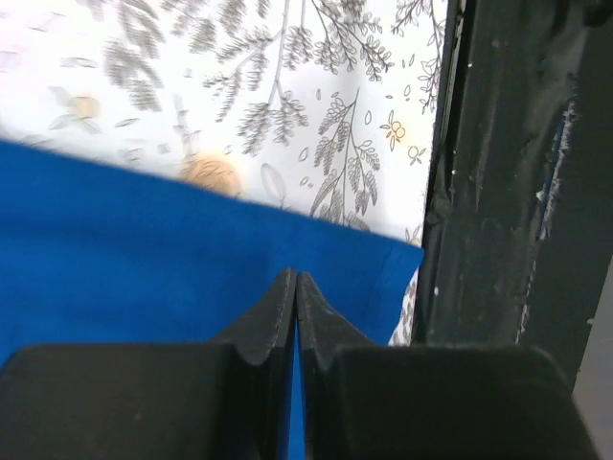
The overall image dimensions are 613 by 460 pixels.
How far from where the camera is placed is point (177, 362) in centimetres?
3.3

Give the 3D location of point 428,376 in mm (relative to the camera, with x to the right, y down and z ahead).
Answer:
(11, 12, 32)

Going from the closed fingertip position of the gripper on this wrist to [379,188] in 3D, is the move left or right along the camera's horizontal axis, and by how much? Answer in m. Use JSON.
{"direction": "right", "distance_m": 0.044}

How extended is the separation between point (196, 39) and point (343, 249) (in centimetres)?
12.2

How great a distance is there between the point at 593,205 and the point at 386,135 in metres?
0.140

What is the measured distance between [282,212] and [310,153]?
0.106ft

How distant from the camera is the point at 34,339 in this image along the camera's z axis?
0.175 metres

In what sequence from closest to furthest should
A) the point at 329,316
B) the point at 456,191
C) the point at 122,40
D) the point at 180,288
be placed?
1. the point at 329,316
2. the point at 122,40
3. the point at 180,288
4. the point at 456,191

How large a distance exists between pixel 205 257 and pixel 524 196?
18.1 cm

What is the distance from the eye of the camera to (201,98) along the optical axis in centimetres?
17.1

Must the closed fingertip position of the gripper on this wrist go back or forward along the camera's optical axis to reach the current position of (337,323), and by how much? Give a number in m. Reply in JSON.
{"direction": "back", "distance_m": 0.059}

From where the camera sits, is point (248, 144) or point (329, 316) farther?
point (248, 144)

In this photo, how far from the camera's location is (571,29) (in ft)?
0.625

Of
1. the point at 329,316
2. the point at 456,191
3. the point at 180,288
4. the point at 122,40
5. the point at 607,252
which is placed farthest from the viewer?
the point at 607,252

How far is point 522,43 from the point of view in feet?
0.619

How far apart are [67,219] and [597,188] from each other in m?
0.286

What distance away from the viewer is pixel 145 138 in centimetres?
17.2

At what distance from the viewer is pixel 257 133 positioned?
18.0cm

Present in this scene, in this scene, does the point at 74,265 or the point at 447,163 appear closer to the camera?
the point at 74,265

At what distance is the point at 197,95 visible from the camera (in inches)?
6.71

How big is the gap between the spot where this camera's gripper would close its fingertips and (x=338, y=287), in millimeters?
61

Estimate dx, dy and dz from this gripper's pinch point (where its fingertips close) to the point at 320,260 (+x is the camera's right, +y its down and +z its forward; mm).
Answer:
(13, -4, 50)

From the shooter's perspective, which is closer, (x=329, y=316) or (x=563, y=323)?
(x=329, y=316)

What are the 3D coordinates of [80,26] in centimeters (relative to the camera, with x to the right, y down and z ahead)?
(-9.1, -8.7, 15.5)

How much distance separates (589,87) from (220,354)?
9.88 inches

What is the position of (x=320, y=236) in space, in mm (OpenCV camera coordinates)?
(11, 1, 196)

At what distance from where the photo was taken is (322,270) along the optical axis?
0.657 ft
